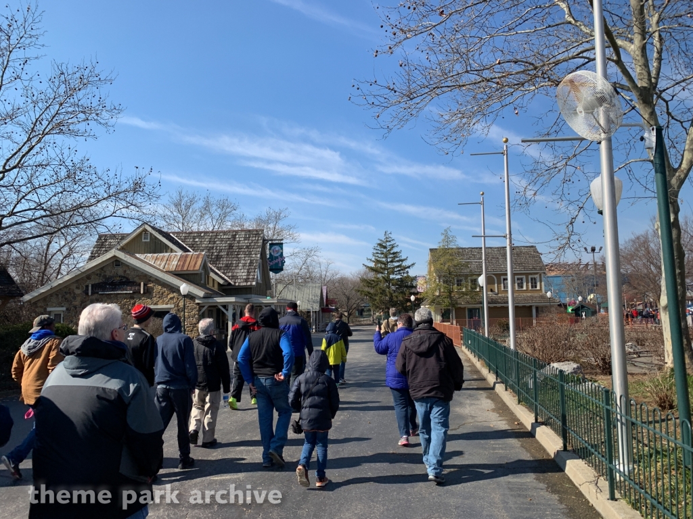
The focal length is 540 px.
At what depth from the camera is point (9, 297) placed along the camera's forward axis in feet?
57.5

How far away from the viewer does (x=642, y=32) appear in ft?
28.9

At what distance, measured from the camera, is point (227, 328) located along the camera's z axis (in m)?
30.7

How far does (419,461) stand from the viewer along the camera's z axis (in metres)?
6.63

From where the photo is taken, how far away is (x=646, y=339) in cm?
1271

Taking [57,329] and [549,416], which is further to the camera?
[57,329]

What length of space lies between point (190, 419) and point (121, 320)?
16.9 ft

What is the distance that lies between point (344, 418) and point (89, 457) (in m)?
6.95

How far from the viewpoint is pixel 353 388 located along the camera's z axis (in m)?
13.2

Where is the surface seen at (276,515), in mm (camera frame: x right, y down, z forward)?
(-642, 2355, 4992)

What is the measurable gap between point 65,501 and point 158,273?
22047 millimetres

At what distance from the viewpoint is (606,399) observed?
5066 mm

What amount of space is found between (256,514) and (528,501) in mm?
2613

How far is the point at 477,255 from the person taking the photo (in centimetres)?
5797

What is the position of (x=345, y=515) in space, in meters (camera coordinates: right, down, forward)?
(-0.01, 2.34, 4.96)

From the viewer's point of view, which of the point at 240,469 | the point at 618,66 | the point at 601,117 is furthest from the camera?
the point at 618,66

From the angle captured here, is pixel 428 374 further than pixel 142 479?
Yes

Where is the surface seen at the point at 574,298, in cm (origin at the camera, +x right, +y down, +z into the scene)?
(3092, 528, 7394)

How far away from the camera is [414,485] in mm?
5770

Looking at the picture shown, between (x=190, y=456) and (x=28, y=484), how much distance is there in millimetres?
1754

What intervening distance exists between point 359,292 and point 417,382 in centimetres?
6190

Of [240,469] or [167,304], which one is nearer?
[240,469]

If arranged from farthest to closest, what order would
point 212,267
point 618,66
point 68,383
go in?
1. point 212,267
2. point 618,66
3. point 68,383
